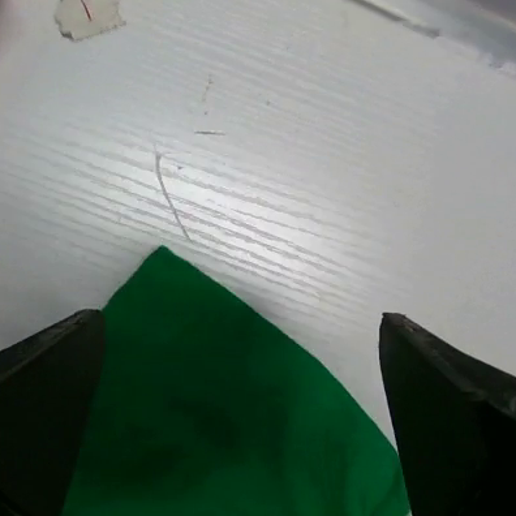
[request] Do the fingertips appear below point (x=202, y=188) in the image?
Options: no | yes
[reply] yes
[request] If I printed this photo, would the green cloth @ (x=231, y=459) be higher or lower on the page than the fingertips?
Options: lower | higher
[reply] lower
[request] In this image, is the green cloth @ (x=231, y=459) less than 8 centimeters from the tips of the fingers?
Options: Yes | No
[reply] No
